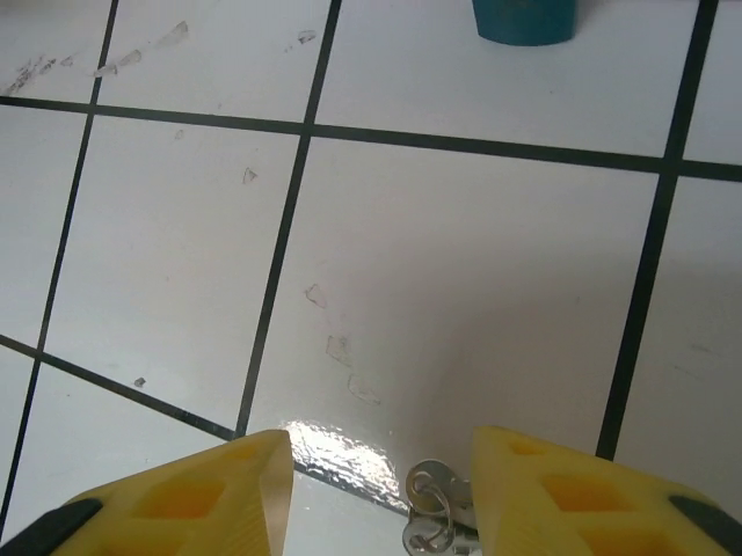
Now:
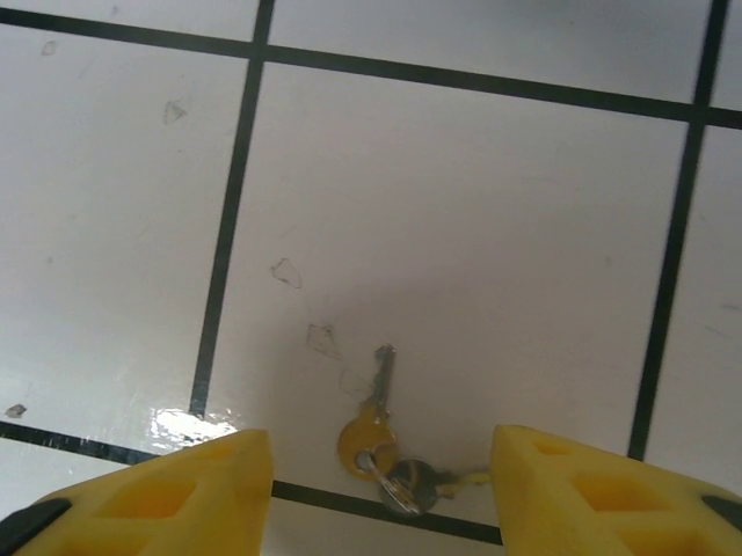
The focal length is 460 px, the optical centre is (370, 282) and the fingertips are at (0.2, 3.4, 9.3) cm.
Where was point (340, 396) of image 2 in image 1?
[348, 395]
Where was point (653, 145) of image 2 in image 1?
[627, 196]
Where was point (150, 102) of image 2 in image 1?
[235, 169]
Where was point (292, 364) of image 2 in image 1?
[315, 366]
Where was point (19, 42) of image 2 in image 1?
[160, 131]
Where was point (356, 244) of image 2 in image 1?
[367, 275]
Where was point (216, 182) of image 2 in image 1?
[273, 226]
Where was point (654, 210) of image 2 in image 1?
[625, 254]
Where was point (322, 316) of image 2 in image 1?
[339, 331]
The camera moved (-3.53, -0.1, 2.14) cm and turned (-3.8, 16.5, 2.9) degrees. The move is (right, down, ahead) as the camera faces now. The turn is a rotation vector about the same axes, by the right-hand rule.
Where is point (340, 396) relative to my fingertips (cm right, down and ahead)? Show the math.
In image 1: (348, 395)
Lens distortion: small
Without the rotation = (348, 395) rotated by (3.8, -16.5, -2.9) degrees = (216, 373)
Parallax in x = 216 − 340 = -124 px
Pixels from centre = 216 − 370 = -154 px
Depth = (focal length × move right − pixels from centre × move ahead) ÷ parallax = (460 × (-3.53) − (-154) × 2.14) ÷ (-124) = (-1623.8 − (-329.56)) ÷ (-124) = -1294.24 ÷ (-124) = 10.4 cm
Right of the camera = (x − centre x) × depth ÷ focal length = (340 − 370) × 10.4 ÷ 460 = -0.7 cm
Down from the camera = (y − centre y) × depth ÷ focal length = (396 − 282) × 10.4 ÷ 460 = 2.6 cm
From the fingertips = (right, down, depth) − fingertips = (-0.7, 2.6, 10.4) − (0.2, 3.4, 9.3) = (-0.9, -0.8, 1.1) cm
Would closing now pinch that exact spot? maybe
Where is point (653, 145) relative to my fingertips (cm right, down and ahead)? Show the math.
In image 1: (627, 196)
Lens distortion: small
Without the rotation = (627, 196) rotated by (3.8, -16.5, -2.9) degrees = (471, 166)
Parallax in x = 471 − 653 = -182 px
Pixels from centre = 471 − 370 = 101 px
Depth = (focal length × move right − pixels from centre × move ahead) ÷ parallax = (460 × (-3.53) − 101 × 2.14) ÷ (-182) = (-1623.8 − 216.14) ÷ (-182) = -1839.94 ÷ (-182) = 10.1 cm
Right of the camera = (x − centre x) × depth ÷ focal length = (653 − 370) × 10.1 ÷ 460 = 6.2 cm
Down from the camera = (y − centre y) × depth ÷ focal length = (145 − 282) × 10.1 ÷ 460 = -3.0 cm
From the fingertips = (right, down, depth) − fingertips = (6.2, -3.0, 10.1) − (0.2, 3.4, 9.3) = (6.0, -6.4, 0.8) cm
Would closing now pinch that exact spot? no
